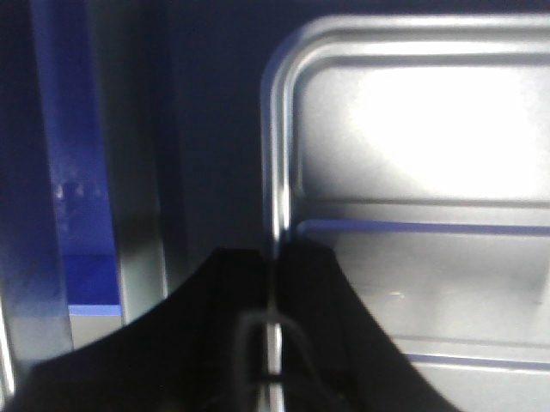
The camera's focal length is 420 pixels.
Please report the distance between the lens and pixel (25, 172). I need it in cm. 9.9
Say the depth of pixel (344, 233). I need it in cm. 11.9
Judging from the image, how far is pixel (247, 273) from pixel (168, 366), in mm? 40
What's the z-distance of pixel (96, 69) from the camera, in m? 0.103
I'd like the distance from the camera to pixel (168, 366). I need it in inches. 2.5
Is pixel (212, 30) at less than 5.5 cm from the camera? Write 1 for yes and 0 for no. 0
